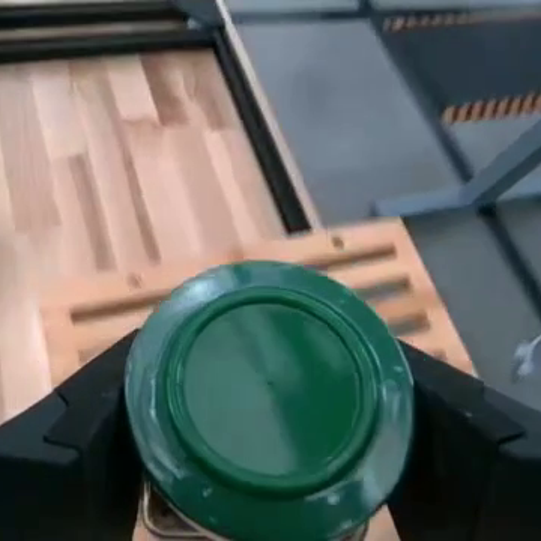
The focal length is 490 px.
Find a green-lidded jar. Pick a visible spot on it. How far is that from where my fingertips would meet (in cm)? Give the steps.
Where the fingertips would meet: pixel (251, 351), depth ≈ 10.9 cm
Green-lidded jar: pixel (272, 400), depth ≈ 7.1 cm
Ahead = object depth - fingertip depth = 7.1 - 10.9 = -3.8 cm
Right of the fingertips ≈ -0.1 cm
Down from the fingertips ≈ 0.1 cm
Total distance = sqrt(ahead^2 + right^2 + down^2) = sqrt((-3.8)^2 + (-0.1)^2 + 0.1^2) = 3.8 cm
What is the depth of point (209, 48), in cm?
62.3
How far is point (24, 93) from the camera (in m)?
0.543
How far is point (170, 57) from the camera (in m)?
0.605
